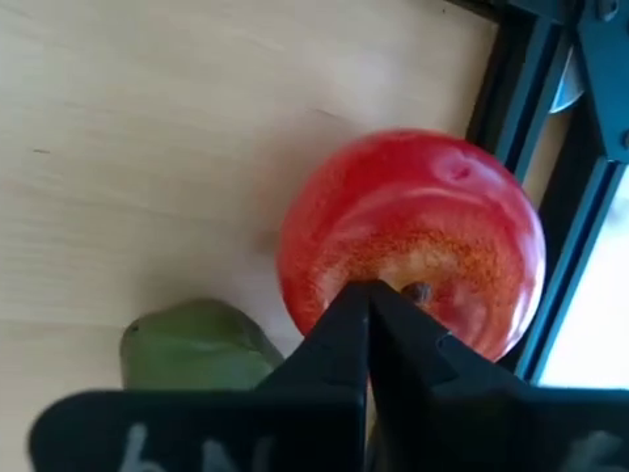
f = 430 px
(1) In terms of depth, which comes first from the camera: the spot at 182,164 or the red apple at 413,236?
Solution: The closer one is the red apple at 413,236.
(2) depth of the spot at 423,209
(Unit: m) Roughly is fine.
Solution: 0.11 m from the camera.
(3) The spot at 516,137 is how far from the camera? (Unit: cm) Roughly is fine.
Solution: I'd say 17 cm.
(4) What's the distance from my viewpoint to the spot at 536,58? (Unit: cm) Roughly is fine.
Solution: 16 cm or so.
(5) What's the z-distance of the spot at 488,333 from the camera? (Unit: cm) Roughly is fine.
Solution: Close to 12 cm.
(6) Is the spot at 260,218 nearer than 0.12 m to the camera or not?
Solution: Nope
